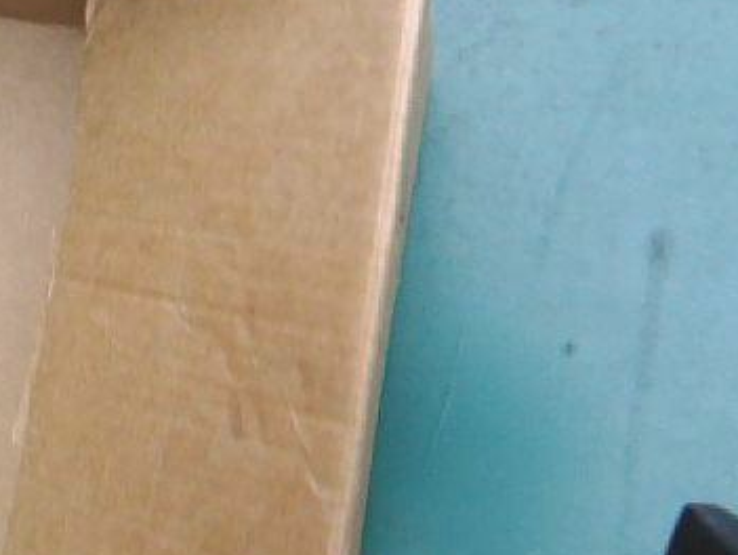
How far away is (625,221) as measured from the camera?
0.302 meters

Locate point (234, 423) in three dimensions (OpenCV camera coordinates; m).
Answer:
(-0.027, 0.030, 0.208)

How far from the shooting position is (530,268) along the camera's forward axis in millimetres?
303

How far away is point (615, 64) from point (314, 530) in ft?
0.563

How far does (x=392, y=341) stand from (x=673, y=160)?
94 mm

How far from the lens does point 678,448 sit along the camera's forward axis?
0.983 feet

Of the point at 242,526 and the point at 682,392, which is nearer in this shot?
the point at 242,526

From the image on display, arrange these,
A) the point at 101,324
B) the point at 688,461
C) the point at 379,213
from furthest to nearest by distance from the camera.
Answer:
the point at 688,461
the point at 101,324
the point at 379,213

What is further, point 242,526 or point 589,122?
point 589,122

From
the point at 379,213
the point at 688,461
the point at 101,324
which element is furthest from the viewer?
the point at 688,461

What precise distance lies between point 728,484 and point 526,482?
5.5 cm

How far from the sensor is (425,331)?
0.999 ft

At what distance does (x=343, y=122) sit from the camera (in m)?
0.201

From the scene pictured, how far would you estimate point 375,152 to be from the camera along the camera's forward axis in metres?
0.197

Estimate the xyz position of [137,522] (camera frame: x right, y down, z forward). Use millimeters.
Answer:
(-50, 53, 220)

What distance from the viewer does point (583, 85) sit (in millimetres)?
304

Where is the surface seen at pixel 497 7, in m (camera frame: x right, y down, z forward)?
(0.037, -0.078, 0.306)

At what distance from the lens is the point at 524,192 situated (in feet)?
0.997

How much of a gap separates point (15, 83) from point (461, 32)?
136 millimetres

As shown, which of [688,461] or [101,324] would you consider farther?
[688,461]

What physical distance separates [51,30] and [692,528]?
259 millimetres

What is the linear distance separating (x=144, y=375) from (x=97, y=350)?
0.050 ft

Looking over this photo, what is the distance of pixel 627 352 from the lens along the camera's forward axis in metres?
0.301
